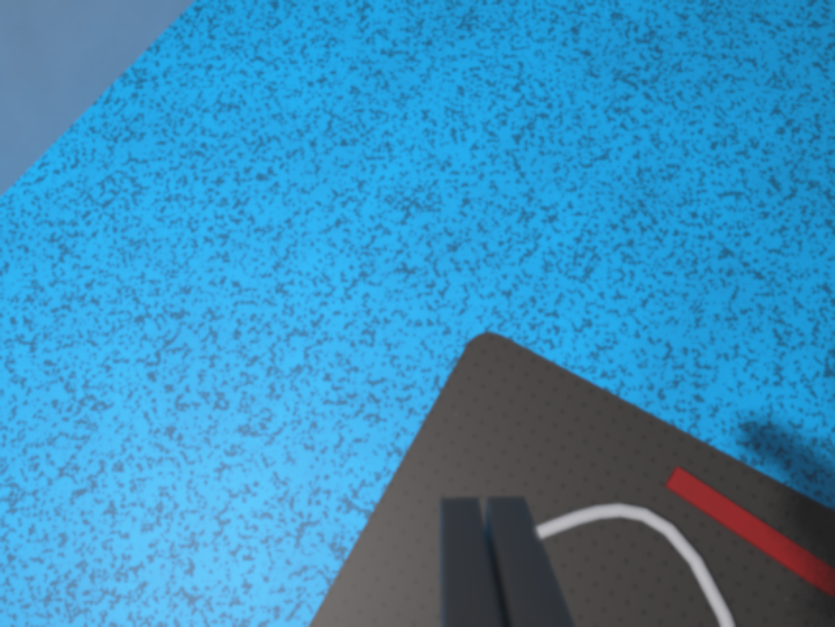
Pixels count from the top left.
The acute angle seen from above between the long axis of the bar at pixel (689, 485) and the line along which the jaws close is 36°.
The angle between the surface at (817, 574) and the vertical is 89°.
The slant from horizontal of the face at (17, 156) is 90°.
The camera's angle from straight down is 17°.
